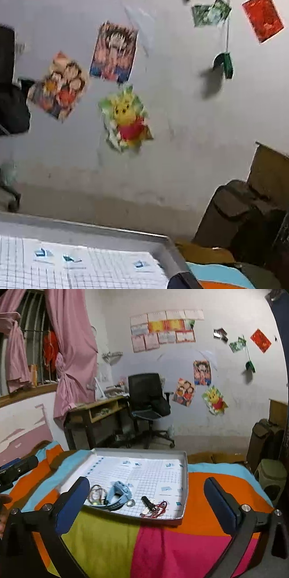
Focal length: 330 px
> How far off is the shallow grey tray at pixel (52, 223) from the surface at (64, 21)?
Looks like 1.74 m.
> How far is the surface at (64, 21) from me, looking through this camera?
Close to 1.90 m.
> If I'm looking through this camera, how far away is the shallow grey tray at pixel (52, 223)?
Looks like 0.43 m.
